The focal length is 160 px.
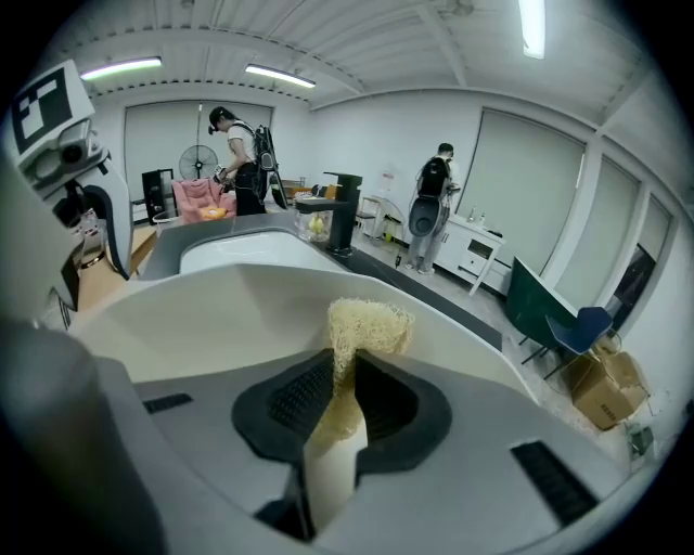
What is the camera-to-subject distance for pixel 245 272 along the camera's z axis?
128 mm

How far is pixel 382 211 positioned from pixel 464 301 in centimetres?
188.2

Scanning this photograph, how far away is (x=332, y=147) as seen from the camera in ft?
10.559

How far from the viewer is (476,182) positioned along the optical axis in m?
1.839

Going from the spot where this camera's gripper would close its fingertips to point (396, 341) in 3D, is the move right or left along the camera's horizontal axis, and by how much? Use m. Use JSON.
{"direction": "right", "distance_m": 0.048}

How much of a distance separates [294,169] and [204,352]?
4.948 m

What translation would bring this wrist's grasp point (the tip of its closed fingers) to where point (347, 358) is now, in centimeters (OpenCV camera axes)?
(0.8, 1.1, 0.5)

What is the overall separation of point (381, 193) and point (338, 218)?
2.718m

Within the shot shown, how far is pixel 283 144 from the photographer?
342.1 centimetres

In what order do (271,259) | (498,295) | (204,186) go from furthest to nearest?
1. (498,295)
2. (204,186)
3. (271,259)

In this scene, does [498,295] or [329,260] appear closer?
[329,260]

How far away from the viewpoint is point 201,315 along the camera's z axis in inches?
4.23

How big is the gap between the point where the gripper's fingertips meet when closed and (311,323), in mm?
47

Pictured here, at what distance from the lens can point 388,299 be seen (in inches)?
5.27

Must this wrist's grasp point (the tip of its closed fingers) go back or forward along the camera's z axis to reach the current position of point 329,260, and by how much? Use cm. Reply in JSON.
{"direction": "forward", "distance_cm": 26.9}

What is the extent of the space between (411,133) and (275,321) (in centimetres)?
328.6

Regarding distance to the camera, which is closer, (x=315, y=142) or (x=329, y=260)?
(x=329, y=260)

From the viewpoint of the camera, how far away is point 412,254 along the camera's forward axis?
205.2 centimetres

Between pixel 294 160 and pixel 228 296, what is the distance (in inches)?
194.09

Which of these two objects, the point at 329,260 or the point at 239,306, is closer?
the point at 239,306

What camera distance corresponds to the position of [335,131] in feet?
9.927

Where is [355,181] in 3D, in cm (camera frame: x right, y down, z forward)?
(1.9, -19.3, 32.7)

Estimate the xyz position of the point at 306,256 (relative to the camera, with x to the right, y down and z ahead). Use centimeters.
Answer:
(-9.6, -3.6, 38.5)

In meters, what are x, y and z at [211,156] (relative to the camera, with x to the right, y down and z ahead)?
(-2.850, -2.434, 2.450)

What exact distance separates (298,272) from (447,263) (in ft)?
7.588

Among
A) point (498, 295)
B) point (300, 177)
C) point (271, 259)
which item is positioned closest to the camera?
point (271, 259)

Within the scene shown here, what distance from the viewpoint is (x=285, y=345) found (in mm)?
145
